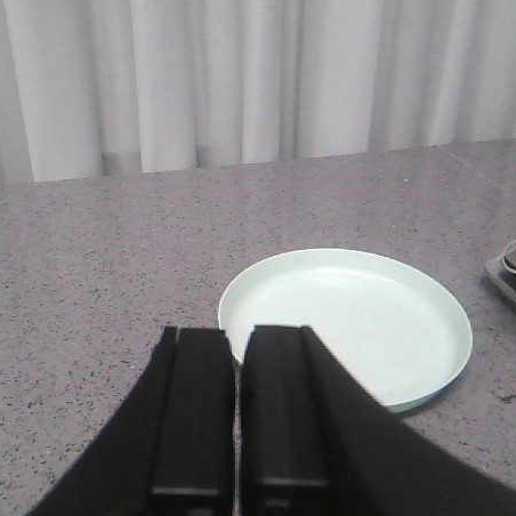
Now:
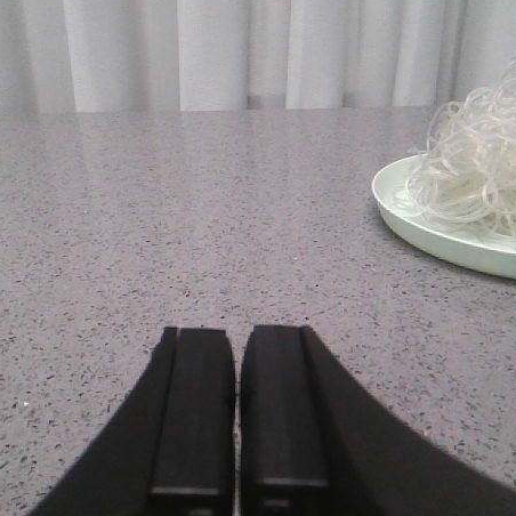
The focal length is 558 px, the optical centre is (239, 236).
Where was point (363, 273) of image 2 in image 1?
hidden
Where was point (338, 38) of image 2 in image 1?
[185, 104]
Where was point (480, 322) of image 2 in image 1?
hidden
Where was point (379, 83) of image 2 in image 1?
[229, 141]
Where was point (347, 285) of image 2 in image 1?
hidden
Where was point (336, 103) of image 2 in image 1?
[190, 162]
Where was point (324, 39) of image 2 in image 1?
[172, 107]
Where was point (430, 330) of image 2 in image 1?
hidden
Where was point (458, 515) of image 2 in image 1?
on the gripper
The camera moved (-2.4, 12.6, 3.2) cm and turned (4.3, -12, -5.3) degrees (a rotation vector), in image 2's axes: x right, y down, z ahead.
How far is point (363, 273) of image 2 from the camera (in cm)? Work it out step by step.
Same point in image 1: hidden, so can't triangulate
Depth by eye ≈ 31.0 cm
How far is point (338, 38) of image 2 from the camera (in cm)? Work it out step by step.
Same point in image 1: (185, 104)
Lens distortion: small
Without the rotation = (185, 104) rotated by (-4.3, 12, 5.3) degrees = (313, 148)
Shift in y = 148 - 38 = 110 px
Pixels from centre = 148 - 236 = -88 px
Depth = (focal length × move down - pixels from centre × move ahead) / shift = (558 × 12.6 - (-88) × 3.2) / 110 = (7030.8 - (-281.6)) / 110 = 7312.4 / 110 = 66.5 cm
